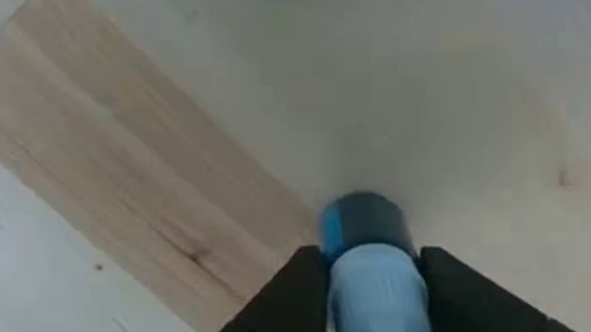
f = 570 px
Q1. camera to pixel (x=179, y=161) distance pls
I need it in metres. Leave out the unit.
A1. 0.120

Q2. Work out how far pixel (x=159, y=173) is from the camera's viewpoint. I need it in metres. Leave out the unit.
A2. 0.121

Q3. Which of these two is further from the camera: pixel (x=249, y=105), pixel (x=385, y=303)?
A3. pixel (x=249, y=105)

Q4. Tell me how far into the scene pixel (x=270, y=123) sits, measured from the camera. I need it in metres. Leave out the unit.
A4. 0.117

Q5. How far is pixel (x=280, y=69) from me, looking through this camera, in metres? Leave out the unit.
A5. 0.113

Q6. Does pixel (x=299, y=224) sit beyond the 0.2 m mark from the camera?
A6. no

